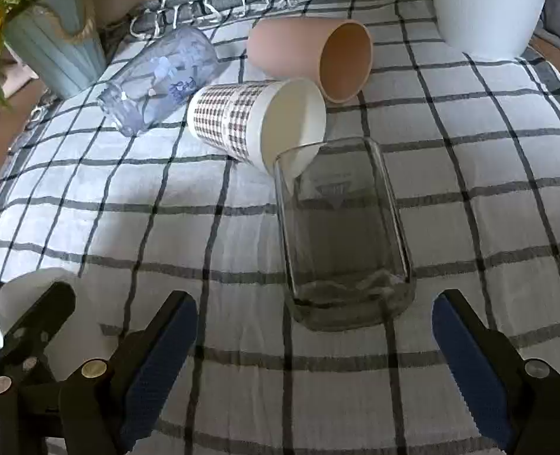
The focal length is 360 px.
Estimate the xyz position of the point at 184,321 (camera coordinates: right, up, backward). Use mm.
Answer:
(-30, -29, -107)

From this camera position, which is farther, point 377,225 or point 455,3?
point 455,3

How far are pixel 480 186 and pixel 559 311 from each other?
0.103 meters

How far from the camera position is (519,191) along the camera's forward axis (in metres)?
0.211

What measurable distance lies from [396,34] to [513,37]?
0.132 m

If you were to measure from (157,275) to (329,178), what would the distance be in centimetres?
13.5

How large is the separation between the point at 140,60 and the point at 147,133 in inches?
2.89

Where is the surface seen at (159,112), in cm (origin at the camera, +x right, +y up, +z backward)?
(-12.0, 11.0, -32.7)

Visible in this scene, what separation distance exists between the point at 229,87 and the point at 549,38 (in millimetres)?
382

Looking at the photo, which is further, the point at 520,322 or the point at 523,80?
the point at 523,80

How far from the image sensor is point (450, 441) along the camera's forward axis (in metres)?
0.146

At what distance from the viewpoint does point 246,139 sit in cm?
22.7

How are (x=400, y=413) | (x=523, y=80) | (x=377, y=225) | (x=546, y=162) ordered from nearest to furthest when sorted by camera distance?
(x=400, y=413) < (x=377, y=225) < (x=546, y=162) < (x=523, y=80)

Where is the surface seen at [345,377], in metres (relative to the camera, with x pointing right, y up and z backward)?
(0.033, -0.081, -0.180)

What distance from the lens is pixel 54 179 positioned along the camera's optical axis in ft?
1.100

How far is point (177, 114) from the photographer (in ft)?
1.131

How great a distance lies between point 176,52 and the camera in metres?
0.308

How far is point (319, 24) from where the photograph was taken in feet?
0.835

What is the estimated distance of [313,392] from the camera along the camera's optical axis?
0.589ft

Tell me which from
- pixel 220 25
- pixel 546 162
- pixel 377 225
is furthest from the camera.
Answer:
pixel 220 25

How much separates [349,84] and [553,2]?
11.51 inches

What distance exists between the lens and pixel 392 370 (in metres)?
0.175

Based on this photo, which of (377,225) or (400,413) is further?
(377,225)
